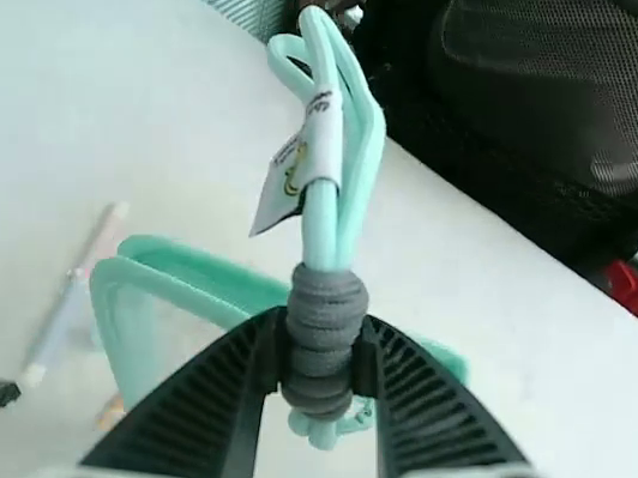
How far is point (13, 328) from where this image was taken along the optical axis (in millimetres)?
351

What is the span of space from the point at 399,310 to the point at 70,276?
23.8cm

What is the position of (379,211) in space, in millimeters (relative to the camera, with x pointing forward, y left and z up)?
(459, -52, 24)

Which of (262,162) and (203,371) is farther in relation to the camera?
(262,162)

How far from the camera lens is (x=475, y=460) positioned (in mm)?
86

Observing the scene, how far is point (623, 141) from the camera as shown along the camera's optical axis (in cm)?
57.5

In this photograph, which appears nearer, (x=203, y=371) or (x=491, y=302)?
(x=203, y=371)

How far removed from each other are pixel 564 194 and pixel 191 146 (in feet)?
1.452

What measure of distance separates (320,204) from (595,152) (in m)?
0.571

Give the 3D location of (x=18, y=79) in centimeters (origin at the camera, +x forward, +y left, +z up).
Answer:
(44.0, 23.9, 12.7)

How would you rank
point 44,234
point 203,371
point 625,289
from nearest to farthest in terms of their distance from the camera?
1. point 203,371
2. point 44,234
3. point 625,289

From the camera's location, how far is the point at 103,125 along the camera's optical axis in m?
0.440

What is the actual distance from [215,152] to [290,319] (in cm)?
34.6

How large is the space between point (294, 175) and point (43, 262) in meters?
0.302

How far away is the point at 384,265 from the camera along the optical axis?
0.434 meters

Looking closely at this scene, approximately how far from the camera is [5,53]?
0.449m

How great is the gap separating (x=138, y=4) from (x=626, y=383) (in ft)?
1.780

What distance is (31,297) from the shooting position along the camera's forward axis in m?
0.363

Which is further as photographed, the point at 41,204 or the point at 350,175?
the point at 41,204

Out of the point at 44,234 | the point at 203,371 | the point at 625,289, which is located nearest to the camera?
the point at 203,371

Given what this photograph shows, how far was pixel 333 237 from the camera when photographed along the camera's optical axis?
12.6cm

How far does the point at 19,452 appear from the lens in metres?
0.322

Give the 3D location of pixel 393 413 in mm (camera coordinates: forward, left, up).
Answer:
(99, -14, -32)
